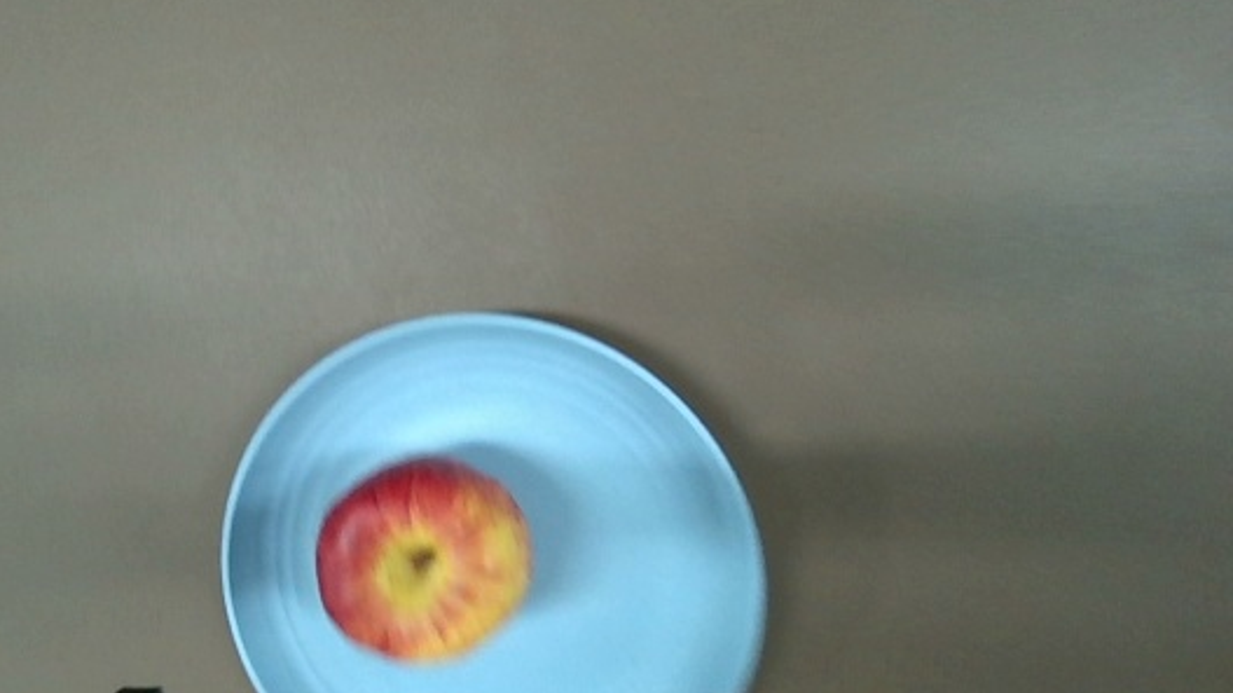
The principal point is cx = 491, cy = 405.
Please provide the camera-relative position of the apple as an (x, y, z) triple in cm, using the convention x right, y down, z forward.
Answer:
(-2.1, 4.5, 28.9)
